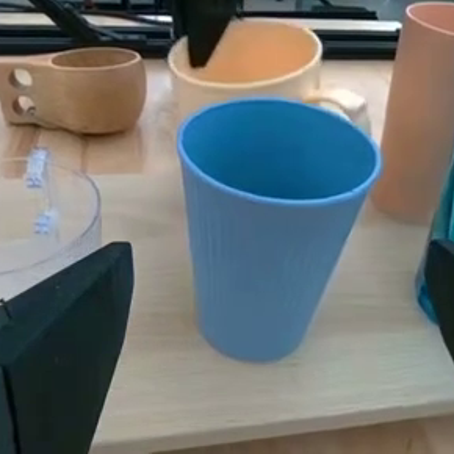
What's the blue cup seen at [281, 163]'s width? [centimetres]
6.5
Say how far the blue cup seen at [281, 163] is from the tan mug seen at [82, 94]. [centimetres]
27.1
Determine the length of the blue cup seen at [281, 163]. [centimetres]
12.3
